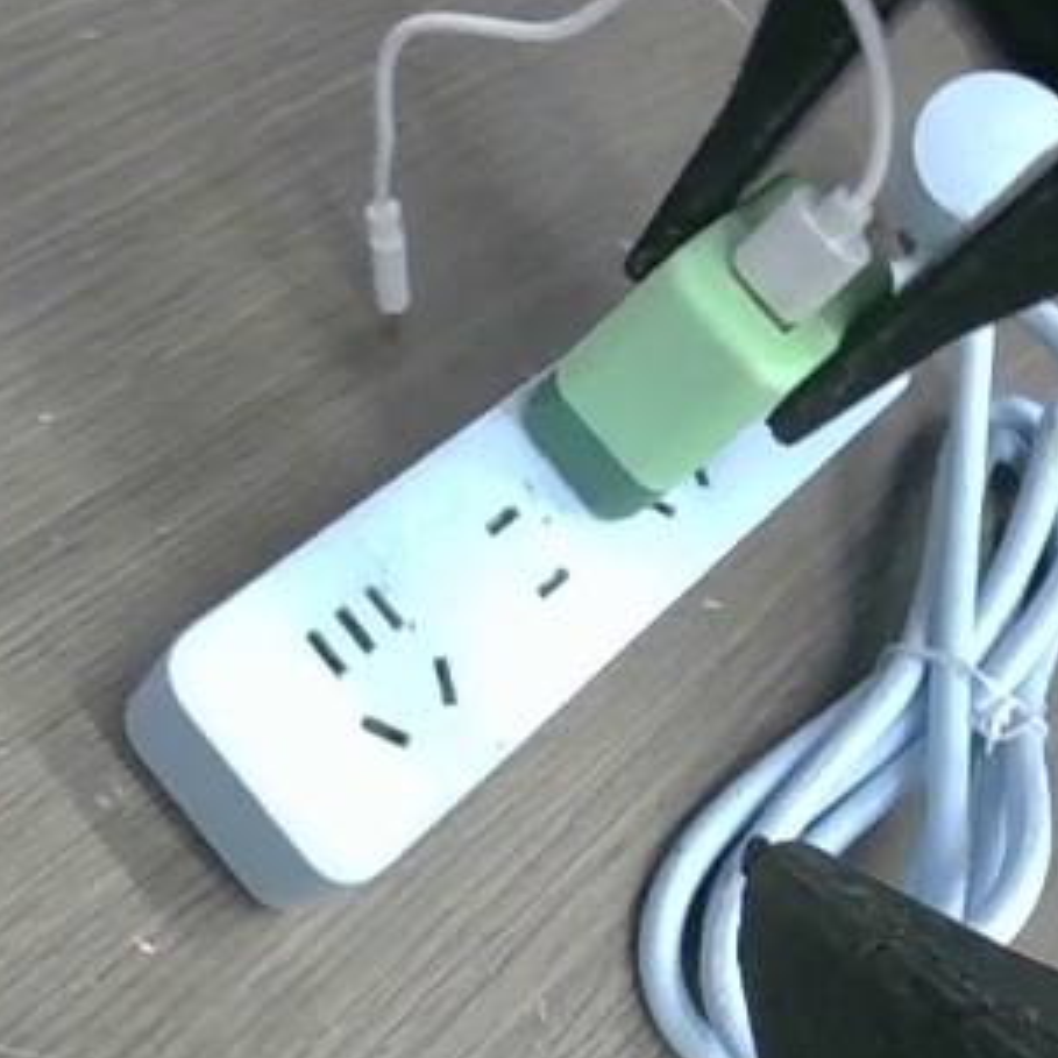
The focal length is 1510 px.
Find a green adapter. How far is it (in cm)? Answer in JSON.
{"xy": [682, 368], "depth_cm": 21.9}
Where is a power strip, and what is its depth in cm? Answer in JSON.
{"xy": [354, 689], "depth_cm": 22.0}
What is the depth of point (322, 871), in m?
0.211
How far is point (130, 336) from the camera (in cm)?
25.4
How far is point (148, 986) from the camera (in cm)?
22.2
